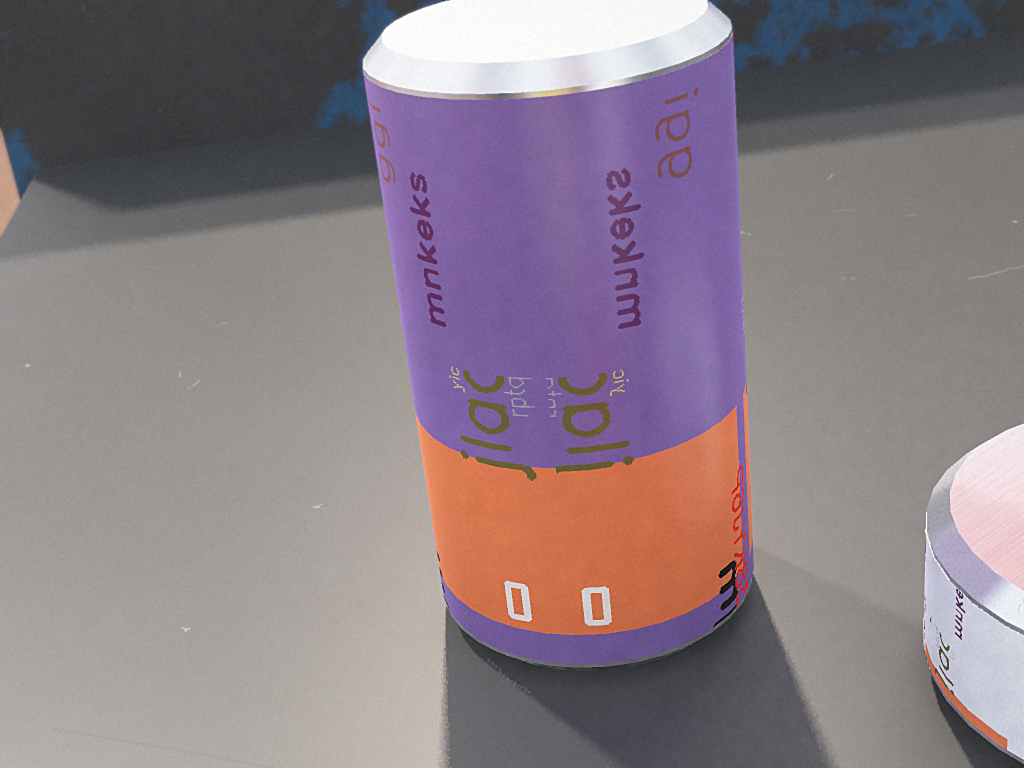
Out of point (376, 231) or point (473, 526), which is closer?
point (473, 526)

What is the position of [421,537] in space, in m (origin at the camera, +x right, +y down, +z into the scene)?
(-0.021, 0.036, 0.341)

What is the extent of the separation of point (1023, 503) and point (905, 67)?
417mm

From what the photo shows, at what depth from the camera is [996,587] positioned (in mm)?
245

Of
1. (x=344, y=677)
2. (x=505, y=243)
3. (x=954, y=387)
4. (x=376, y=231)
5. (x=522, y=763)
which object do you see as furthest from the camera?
(x=376, y=231)

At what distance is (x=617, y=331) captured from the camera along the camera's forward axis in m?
0.254

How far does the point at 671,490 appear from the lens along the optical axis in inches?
10.68

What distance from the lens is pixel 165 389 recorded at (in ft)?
1.404

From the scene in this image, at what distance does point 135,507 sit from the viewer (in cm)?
36.8

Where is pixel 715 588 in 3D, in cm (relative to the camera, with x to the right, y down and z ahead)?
(4.0, 4.0, 28.8)

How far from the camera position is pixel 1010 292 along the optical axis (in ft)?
1.396

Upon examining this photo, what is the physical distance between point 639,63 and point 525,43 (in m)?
0.021

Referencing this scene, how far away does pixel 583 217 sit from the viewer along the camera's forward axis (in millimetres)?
244

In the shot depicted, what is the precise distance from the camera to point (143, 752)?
0.928 feet

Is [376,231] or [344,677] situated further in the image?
[376,231]

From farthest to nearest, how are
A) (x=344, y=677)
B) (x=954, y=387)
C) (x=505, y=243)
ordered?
(x=954, y=387) > (x=344, y=677) > (x=505, y=243)

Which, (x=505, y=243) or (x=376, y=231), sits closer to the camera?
(x=505, y=243)

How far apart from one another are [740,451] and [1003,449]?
0.163 ft

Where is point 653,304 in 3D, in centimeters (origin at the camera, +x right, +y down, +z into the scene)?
(2.4, -1.4, 25.4)

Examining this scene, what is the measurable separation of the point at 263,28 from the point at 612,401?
0.421 m

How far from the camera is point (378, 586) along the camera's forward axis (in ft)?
1.067

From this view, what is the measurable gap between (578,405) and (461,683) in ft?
0.222

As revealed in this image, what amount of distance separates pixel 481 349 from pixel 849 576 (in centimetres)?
10.3
